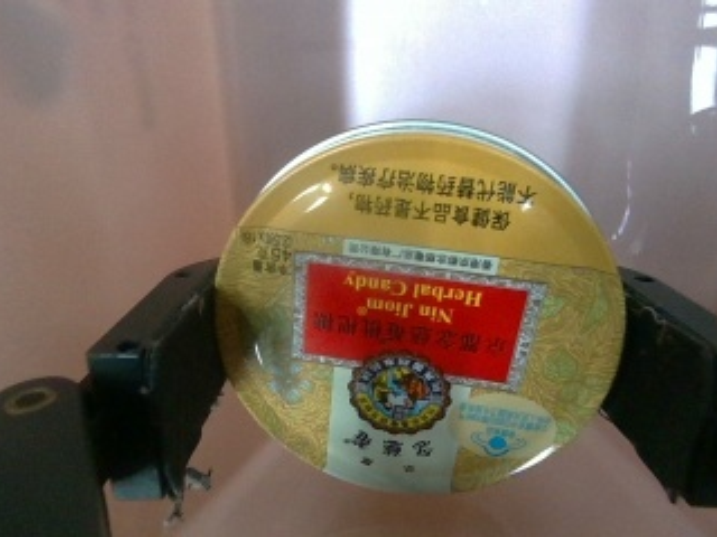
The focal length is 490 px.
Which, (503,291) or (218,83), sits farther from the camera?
(218,83)

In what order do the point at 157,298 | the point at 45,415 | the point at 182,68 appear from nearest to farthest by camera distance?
the point at 45,415 < the point at 157,298 < the point at 182,68

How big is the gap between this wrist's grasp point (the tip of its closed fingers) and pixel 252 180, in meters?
0.06

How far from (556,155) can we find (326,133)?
6.3 cm

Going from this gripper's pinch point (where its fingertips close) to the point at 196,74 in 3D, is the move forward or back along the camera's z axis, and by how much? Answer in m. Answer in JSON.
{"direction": "forward", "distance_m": 0.025}

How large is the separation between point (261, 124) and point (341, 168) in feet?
0.25

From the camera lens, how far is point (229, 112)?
0.459 ft

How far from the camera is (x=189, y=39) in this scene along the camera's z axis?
0.439 ft

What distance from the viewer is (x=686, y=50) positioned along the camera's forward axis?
0.12 meters

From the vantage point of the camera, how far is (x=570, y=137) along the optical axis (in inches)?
5.01

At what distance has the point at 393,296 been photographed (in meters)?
0.08

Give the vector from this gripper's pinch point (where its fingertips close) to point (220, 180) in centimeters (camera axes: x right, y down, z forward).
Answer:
(-5.0, -3.4, 3.6)

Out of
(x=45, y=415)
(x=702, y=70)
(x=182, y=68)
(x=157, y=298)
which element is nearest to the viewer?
(x=45, y=415)

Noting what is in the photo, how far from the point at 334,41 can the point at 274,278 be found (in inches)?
3.05

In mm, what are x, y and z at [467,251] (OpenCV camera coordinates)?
(17, -3, 76)

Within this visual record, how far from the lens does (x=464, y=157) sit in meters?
0.07

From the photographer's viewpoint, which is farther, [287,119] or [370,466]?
[287,119]

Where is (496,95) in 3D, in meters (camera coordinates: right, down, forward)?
(0.036, -0.045, 0.126)

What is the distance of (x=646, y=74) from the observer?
0.390ft

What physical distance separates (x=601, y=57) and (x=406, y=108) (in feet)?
0.16

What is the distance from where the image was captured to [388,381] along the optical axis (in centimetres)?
8.4

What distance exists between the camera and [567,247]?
74 mm

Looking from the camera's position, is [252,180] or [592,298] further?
[252,180]

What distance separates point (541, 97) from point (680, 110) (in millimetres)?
34

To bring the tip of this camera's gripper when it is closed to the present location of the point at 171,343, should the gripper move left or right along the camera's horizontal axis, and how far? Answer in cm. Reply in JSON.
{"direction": "left", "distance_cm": 3.6}

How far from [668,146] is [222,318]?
117mm

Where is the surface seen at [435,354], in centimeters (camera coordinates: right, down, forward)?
(1.3, 1.4, 8.2)
